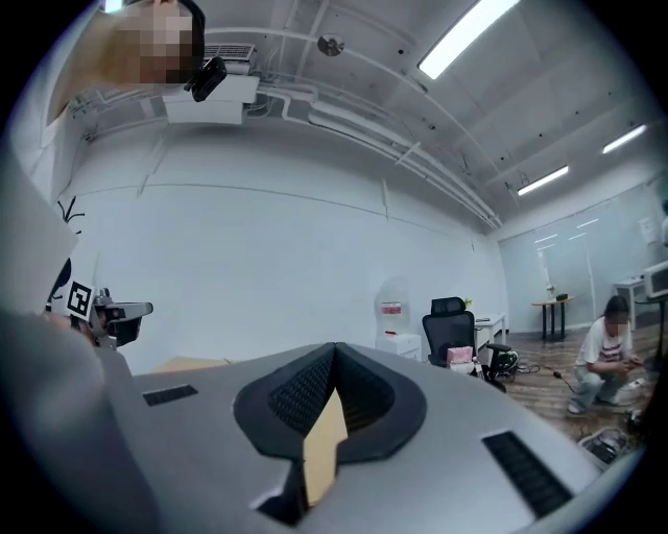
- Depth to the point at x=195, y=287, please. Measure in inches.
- 36.4 in from the camera.
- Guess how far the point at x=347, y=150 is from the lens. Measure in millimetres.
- Its depth is about 1871 mm.
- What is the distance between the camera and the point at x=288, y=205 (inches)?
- 53.4 in or so.
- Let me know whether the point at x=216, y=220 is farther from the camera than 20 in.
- Yes
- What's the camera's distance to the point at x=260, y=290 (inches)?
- The depth is 43.9 in.
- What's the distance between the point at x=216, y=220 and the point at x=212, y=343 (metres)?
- roughly 0.947 m
